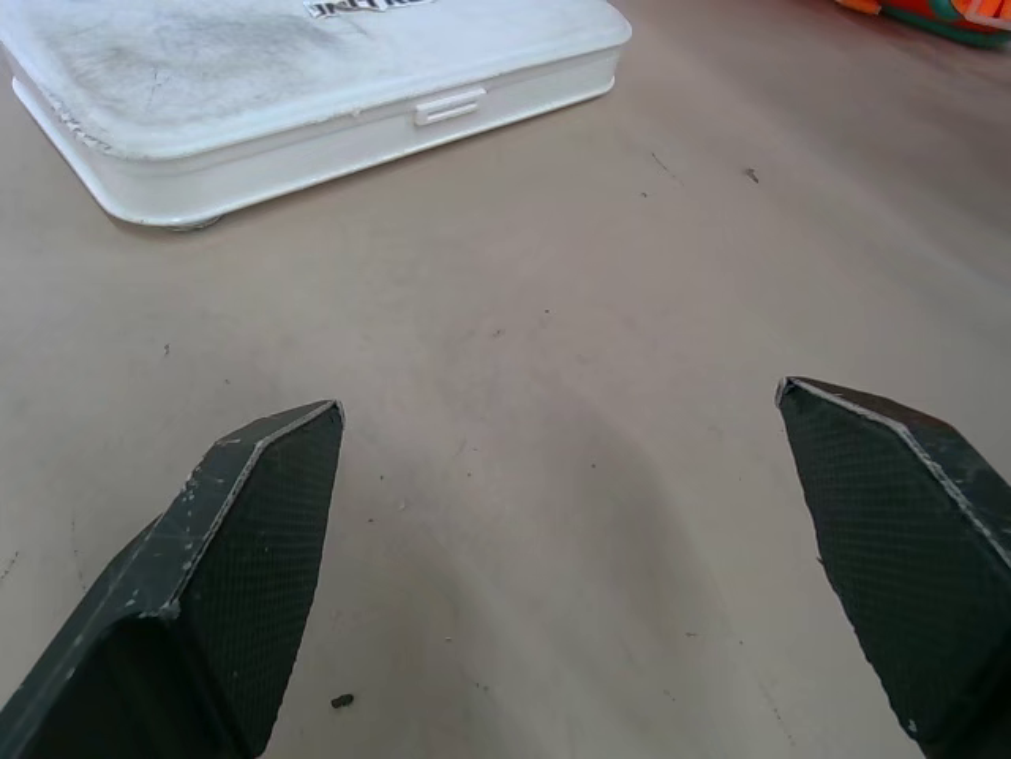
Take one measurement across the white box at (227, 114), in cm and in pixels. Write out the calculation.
Actual size ≈ 15.6 cm
Opposite edges: (30, 114), (541, 114)
Size in pixels = 541 − 30 = 511 px
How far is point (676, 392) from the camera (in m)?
0.161
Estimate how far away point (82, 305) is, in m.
0.143
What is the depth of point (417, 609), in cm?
11.6
